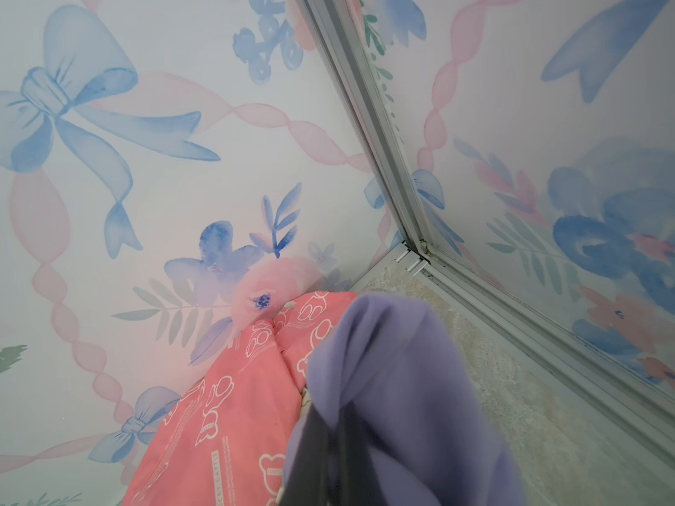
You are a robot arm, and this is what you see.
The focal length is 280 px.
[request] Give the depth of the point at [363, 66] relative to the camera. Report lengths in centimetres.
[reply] 30.8 cm
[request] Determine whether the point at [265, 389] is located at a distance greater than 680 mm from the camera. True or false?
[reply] False
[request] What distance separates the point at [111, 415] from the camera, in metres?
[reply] 0.390 m
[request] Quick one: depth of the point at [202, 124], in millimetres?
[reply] 294 mm
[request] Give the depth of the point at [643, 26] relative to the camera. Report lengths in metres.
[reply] 0.130 m
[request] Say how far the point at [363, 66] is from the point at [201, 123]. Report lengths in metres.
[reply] 0.181 m
